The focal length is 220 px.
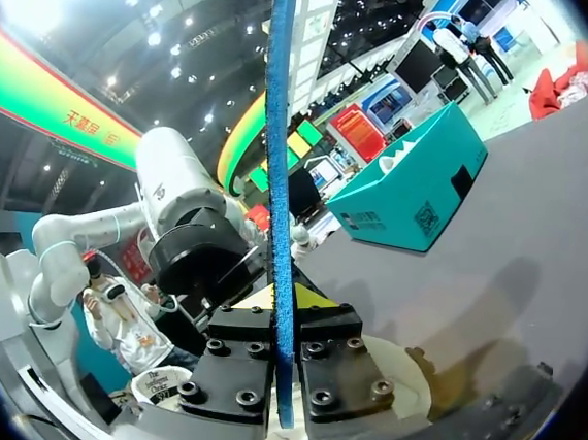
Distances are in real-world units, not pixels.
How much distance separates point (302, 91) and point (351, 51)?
2927mm

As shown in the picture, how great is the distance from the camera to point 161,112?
516.4 cm

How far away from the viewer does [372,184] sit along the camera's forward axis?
321 millimetres

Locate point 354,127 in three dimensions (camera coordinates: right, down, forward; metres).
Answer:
(2.325, -3.476, 7.533)

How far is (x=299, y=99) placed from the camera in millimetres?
8214

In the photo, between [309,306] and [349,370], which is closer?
[349,370]

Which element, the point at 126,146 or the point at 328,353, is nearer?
the point at 328,353

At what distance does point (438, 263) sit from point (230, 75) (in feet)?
24.93

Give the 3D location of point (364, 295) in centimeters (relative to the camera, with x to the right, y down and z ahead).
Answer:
(12.2, 13.1, 34.9)

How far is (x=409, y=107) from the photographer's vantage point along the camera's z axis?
6524mm

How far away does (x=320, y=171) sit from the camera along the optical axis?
8.19m

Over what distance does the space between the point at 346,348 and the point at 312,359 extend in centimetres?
1.4

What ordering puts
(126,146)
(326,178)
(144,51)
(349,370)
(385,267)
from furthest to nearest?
(326,178), (126,146), (144,51), (385,267), (349,370)

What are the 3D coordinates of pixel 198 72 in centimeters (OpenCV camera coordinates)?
(-277.1, -430.8, 489.5)

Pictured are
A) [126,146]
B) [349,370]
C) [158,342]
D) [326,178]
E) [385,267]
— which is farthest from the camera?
[326,178]

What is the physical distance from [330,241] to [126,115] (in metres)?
6.74

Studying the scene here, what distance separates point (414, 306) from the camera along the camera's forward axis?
0.764 ft

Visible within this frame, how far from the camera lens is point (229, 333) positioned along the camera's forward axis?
76 millimetres

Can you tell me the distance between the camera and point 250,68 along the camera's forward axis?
6.00m

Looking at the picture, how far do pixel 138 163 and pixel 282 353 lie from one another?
321 mm

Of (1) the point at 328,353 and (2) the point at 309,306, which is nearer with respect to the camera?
(1) the point at 328,353

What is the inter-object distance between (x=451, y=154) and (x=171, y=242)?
43.6 cm

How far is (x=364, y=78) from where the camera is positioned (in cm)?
775.3
